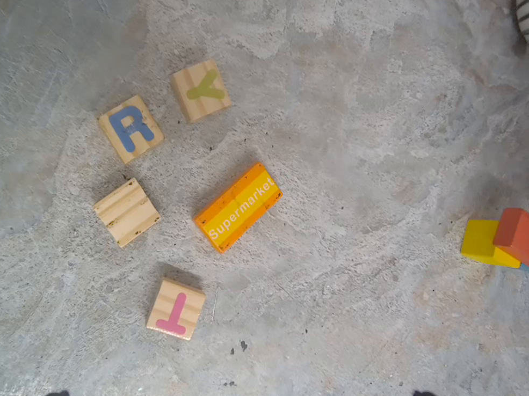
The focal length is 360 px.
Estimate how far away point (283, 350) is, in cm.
26.7
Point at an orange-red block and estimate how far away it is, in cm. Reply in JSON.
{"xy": [524, 238], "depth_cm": 27.2}
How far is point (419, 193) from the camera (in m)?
0.300
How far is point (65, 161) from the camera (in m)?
0.225
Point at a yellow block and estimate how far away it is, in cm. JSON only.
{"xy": [478, 240], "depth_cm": 30.0}
